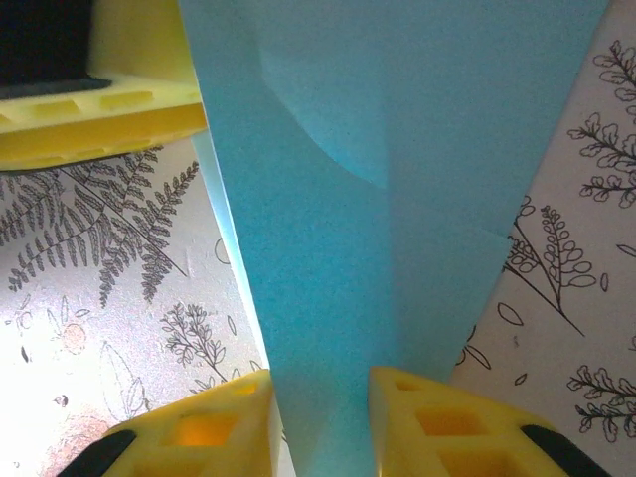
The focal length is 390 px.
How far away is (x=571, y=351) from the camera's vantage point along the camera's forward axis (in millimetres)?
84

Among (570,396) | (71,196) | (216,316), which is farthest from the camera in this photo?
(71,196)

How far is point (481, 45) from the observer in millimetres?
89

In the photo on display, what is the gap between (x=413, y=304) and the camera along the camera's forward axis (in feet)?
0.307

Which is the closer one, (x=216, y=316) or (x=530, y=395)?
(x=530, y=395)

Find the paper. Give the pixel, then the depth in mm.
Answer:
(378,149), 93 mm

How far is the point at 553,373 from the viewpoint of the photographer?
0.278ft

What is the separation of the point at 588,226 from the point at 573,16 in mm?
47

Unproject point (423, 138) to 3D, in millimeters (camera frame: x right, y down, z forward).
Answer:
(24, -24, 92)

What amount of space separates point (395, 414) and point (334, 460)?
4.0cm

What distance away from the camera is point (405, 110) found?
0.092m

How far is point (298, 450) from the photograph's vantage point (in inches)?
3.81

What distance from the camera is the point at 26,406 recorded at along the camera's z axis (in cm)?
13.7

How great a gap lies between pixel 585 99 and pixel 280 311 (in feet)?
0.275

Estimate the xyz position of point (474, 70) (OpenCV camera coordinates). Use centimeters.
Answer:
(3.6, -3.9, 8.9)

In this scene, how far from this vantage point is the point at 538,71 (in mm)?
87

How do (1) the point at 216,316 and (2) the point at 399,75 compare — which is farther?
(1) the point at 216,316
